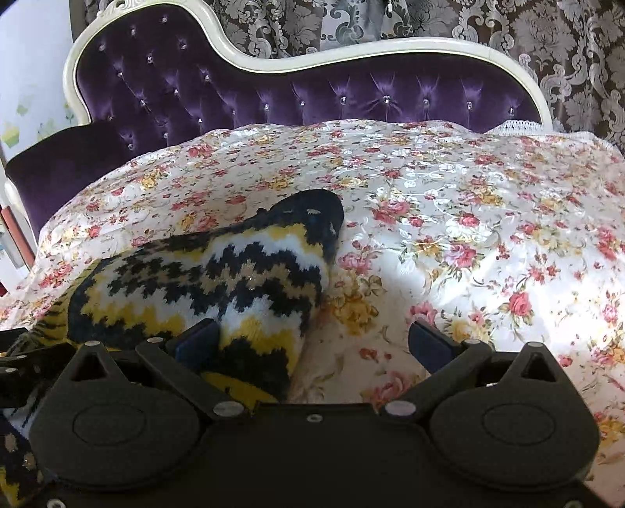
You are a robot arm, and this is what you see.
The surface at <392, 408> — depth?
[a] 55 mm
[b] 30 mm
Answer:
a
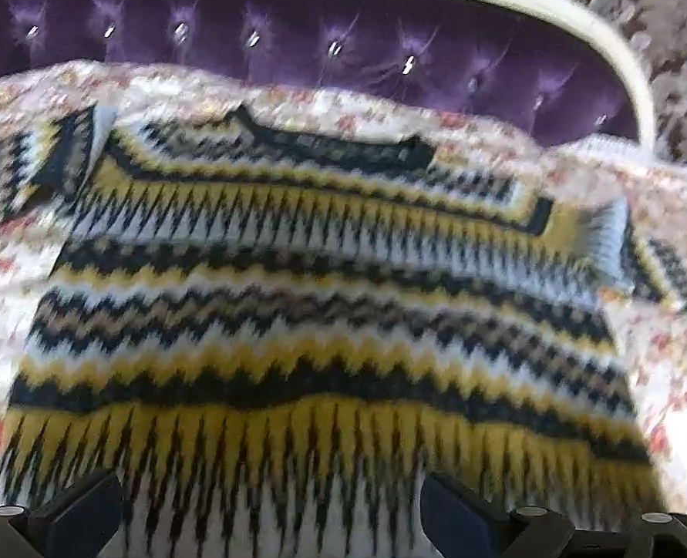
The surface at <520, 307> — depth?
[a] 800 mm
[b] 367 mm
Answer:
b
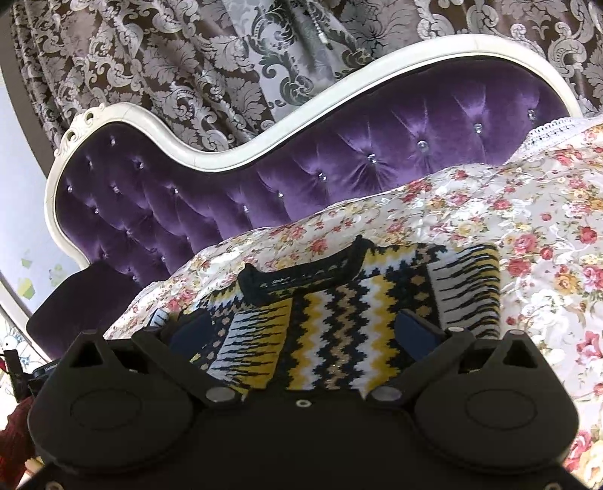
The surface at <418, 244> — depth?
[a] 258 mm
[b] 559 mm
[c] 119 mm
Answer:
a
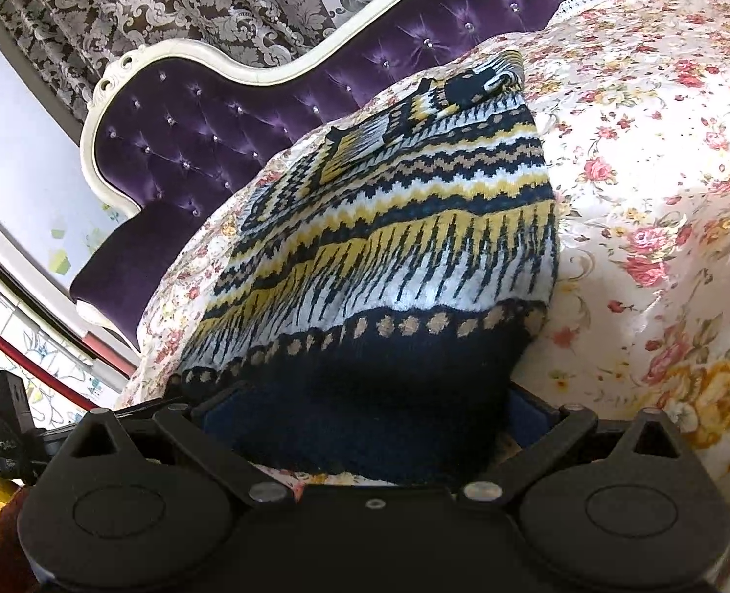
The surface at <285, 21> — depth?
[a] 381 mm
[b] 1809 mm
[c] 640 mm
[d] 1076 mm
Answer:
c
